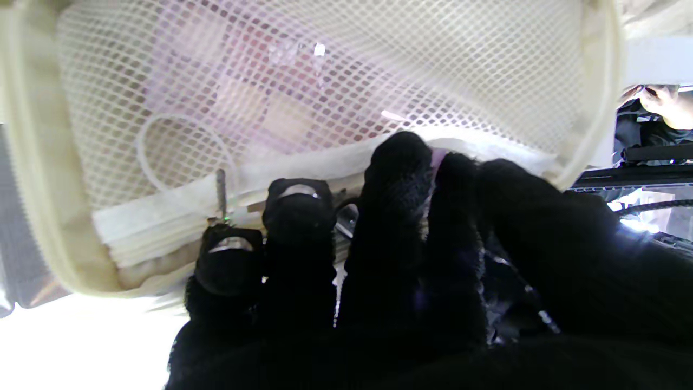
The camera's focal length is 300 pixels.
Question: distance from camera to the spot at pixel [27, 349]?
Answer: 13.2 inches.

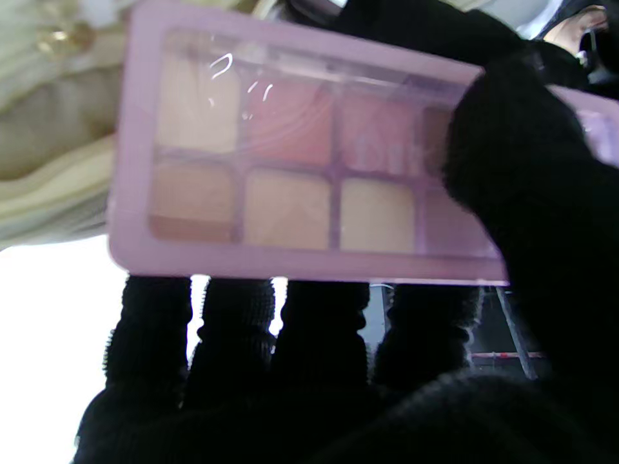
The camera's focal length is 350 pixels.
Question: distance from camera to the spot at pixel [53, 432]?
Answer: 15.1 inches.

